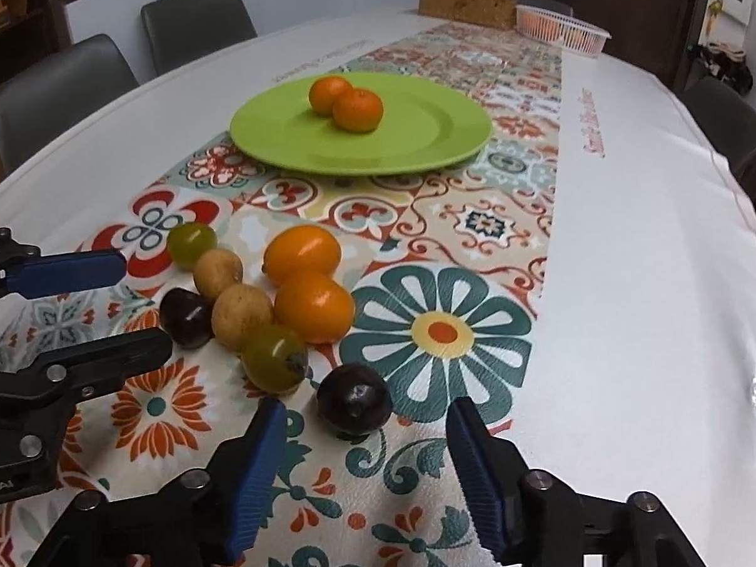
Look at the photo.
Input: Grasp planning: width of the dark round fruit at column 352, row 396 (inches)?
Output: 1.1
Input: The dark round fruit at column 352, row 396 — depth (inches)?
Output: 5.3
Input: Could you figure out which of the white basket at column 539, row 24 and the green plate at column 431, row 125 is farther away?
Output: white basket
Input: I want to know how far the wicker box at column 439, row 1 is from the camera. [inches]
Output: 30.8
